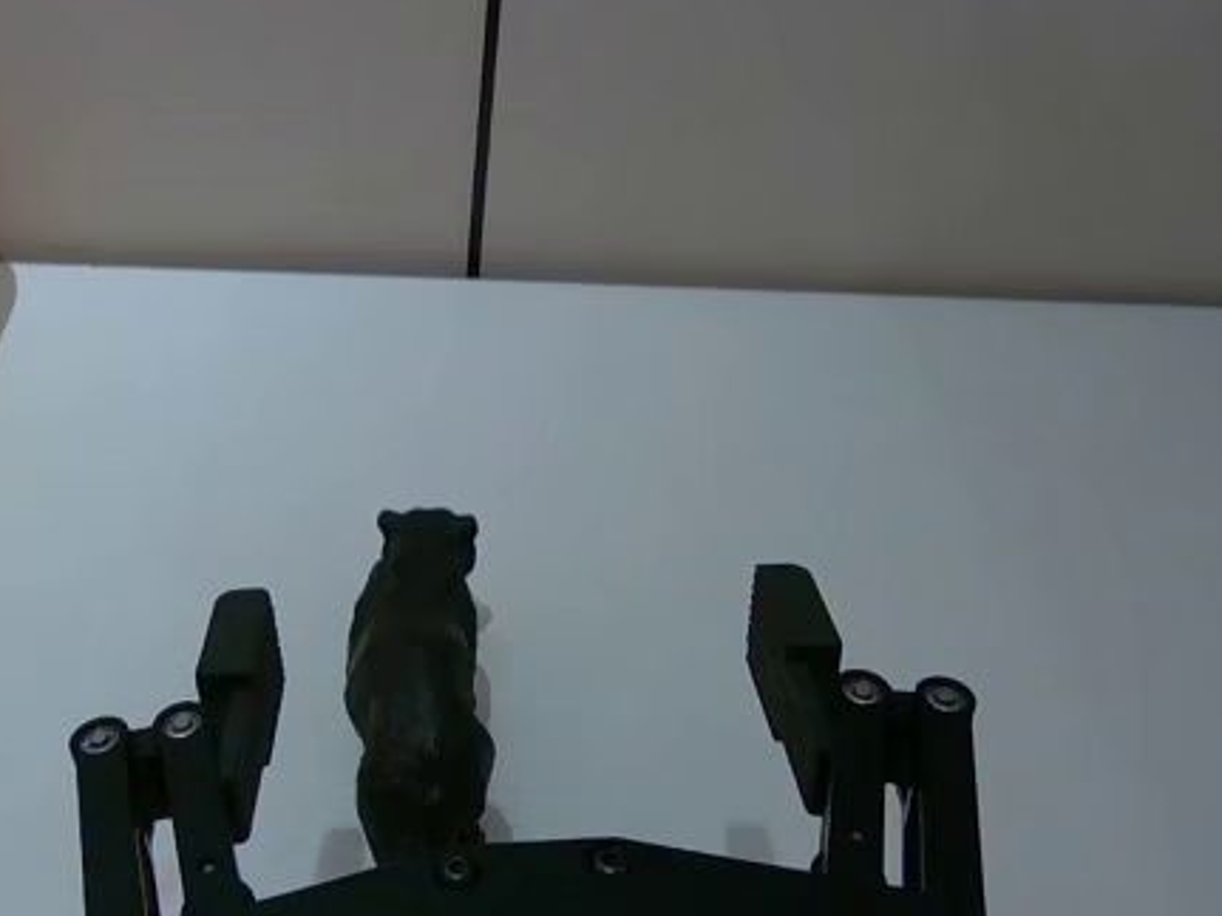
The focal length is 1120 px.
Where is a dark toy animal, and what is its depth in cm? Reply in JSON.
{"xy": [412, 687], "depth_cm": 20.1}
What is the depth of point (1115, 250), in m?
0.411
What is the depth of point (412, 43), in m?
0.345
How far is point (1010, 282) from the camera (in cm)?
41.9
